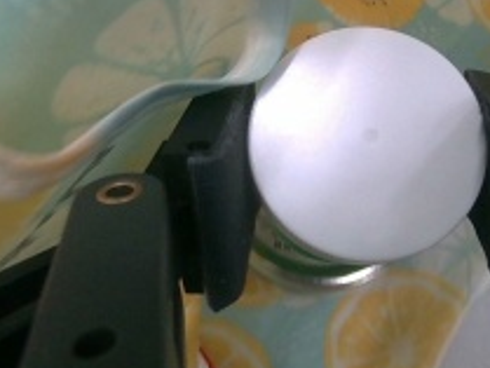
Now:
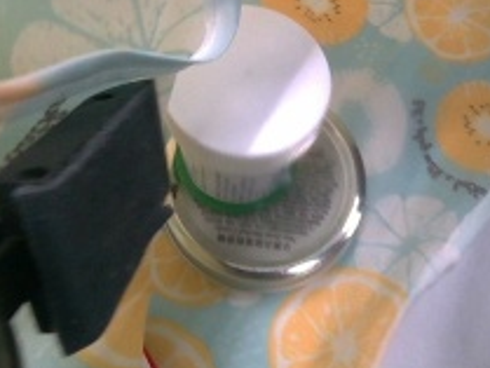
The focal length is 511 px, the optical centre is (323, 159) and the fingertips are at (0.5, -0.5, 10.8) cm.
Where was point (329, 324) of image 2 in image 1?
[386, 328]
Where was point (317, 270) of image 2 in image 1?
[374, 273]
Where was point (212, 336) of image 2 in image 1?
[268, 337]
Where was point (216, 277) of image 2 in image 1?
[271, 280]
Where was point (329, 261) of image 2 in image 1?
[386, 264]
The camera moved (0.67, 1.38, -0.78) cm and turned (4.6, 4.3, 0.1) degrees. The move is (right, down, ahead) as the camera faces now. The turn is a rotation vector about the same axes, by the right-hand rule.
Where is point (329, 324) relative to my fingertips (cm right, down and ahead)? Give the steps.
Match in image 1: (386, 328)
Lens distortion: small
Corrected for the turn = (386, 328) rotated by (-4.6, -4.3, -0.1) degrees = (349, 374)
Disparity in y = 374 − 324 = 50 px
Pixels from centre = 374 − 159 = 215 px
Depth = (focal length × move down − pixels from centre × move ahead) / disparity = (511 × 1.38 − 215 × (-0.78)) / 50 = (705.18 − (-167.7)) / 50 = 872.88 / 50 = 17.5 cm
Right of the camera = (x − centre x) × depth / focal length = (329 − 323) × 17.5 / 511 = 0.2 cm
Down from the camera = (y − centre y) × depth / focal length = (324 − 159) × 17.5 / 511 = 5.7 cm
From the fingertips = (right, down, depth) − fingertips = (0.2, 5.7, 17.5) − (0.5, -0.5, 10.8) = (-0.3, 6.2, 6.7) cm
Would the fingertips close on that exact spot? no
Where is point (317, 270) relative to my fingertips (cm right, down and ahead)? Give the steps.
Match in image 1: (374, 273)
Lens distortion: small
Corrected for the turn = (374, 273) rotated by (-4.6, -4.3, -0.1) degrees = (336, 316)
Disparity in y = 316 − 270 = 46 px
Pixels from centre = 316 − 159 = 157 px
Depth = (focal length × move down − pixels from centre × move ahead) / disparity = (511 × 1.38 − 157 × (-0.78)) / 46 = (705.18 − (-122.46)) / 46 = 827.64 / 46 = 18.0 cm
Right of the camera = (x − centre x) × depth / focal length = (317 − 323) × 18.0 / 511 = -0.2 cm
Down from the camera = (y − centre y) × depth / focal length = (270 − 159) × 18.0 / 511 = 3.9 cm
From the fingertips = (right, down, depth) − fingertips = (-0.2, 3.9, 18.0) − (0.5, -0.5, 10.8) = (-0.7, 4.4, 7.2) cm
Would the fingertips close on that exact spot? no
